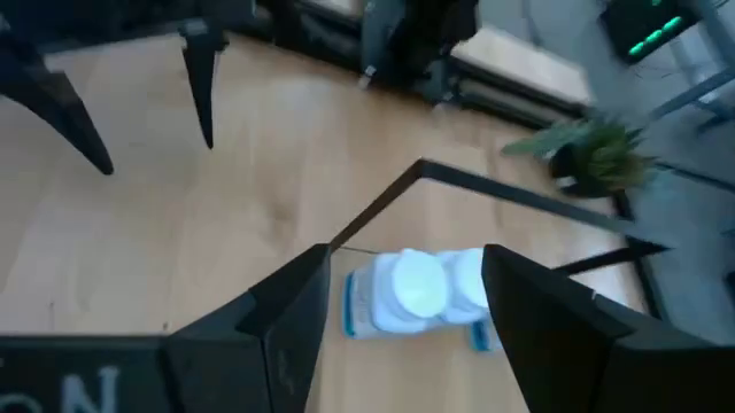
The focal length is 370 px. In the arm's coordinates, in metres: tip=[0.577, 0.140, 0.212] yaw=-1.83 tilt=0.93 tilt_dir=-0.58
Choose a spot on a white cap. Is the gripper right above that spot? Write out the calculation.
White cap: at (419, 282)
Where the gripper would land: (269, 356)
Error right in the picture: about 0.057 m
Error up in the picture: about 0.027 m
Picture right, in the arm's axes = (cos(yaw), sin(yaw)) = (cos(-1.83), sin(-1.83)) = (-0.256, -0.967)
Picture up, in the arm's axes = (-sin(yaw), cos(yaw)) = (0.967, -0.256)
Move = error right * picture right + error up * picture up = 0.057 * (-0.256, -0.967) + 0.027 * (0.967, -0.256) = (0.012, -0.062) m
New position = tip + move = (0.577, 0.140) + (0.012, -0.062) = (0.589, 0.078) m
Length of the move = sqrt(0.012^2 + (-0.062)^2) = 0.063 m
Lined up (within 0.02 m)? 0.063 >= 0.02, so no
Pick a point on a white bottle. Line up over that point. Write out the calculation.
White bottle: at (396, 288)
Where the gripper would land: (269, 356)
Error right in the picture: about 0.043 m
Error up in the picture: about 0.023 m
Picture right, in the arm's axes = (cos(yaw), sin(yaw)) = (cos(-1.83), sin(-1.83)) = (-0.256, -0.967)
Picture up, in the arm's axes = (-sin(yaw), cos(yaw)) = (0.967, -0.256)
Move = error right * picture right + error up * picture up = 0.043 * (-0.256, -0.967) + 0.023 * (0.967, -0.256) = (0.011, -0.047) m
New position = tip + move = (0.577, 0.140) + (0.011, -0.047) = (0.588, 0.093) m
Length of the move = sqrt(0.011^2 + (-0.047)^2) = 0.048 m
Already lined up (within 0.02 m)? 0.048 >= 0.02, so no
